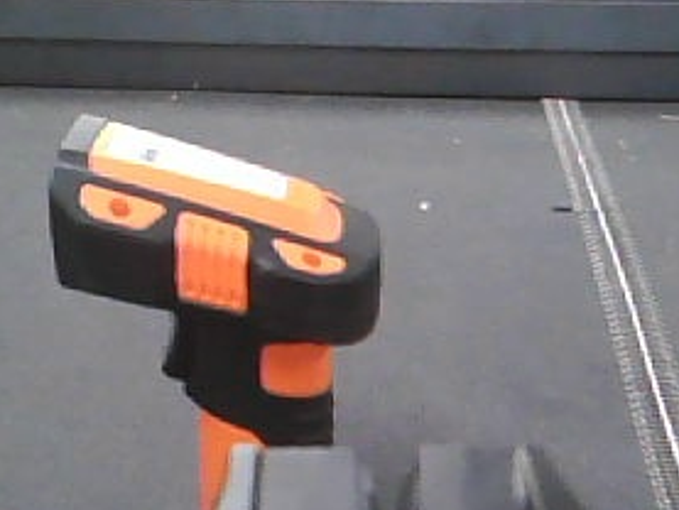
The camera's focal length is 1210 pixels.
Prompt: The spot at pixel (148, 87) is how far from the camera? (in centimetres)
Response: About 98.2 centimetres.

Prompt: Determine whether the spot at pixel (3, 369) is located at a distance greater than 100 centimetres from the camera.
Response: No.

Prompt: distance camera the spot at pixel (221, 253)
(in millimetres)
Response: The depth is 360 millimetres.

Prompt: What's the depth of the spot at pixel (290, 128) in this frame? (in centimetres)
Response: Roughly 89.9 centimetres from the viewpoint.

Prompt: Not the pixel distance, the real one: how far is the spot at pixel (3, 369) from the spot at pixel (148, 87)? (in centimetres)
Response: 42.5 centimetres

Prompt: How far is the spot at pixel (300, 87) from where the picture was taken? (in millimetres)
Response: The depth is 972 millimetres.

